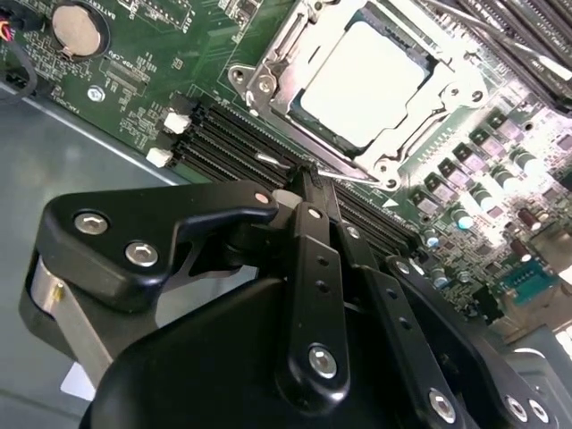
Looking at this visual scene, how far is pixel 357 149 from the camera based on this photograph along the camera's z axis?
174mm

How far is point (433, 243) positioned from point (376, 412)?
0.149 m

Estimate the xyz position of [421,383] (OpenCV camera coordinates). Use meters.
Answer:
(0.027, 0.034, 0.069)

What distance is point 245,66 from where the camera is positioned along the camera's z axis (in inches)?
6.28

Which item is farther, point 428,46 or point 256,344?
point 428,46

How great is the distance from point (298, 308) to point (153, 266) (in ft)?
0.103

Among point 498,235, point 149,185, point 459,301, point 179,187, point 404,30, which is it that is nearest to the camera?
point 179,187

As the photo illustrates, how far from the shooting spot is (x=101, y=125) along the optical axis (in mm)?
179

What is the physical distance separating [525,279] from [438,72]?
142mm

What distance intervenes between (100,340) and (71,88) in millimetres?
151

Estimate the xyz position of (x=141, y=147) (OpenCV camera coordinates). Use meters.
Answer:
(-0.075, -0.034, 0.185)

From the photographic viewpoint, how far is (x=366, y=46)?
14.6 cm

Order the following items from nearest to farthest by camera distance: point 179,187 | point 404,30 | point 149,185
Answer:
point 179,187
point 404,30
point 149,185

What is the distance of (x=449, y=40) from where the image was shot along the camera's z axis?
0.490 feet

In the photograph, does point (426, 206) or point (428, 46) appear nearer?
point (428, 46)

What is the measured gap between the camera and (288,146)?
0.178 metres

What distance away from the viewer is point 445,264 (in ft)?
0.710

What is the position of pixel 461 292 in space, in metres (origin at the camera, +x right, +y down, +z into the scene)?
(0.115, 0.053, 0.230)

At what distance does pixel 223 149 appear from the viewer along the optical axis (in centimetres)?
18.2

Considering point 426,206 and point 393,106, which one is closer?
point 393,106

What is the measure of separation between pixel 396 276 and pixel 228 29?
4.84 inches

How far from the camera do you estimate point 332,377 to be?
6.3 centimetres

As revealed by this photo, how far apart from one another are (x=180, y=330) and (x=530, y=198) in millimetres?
199
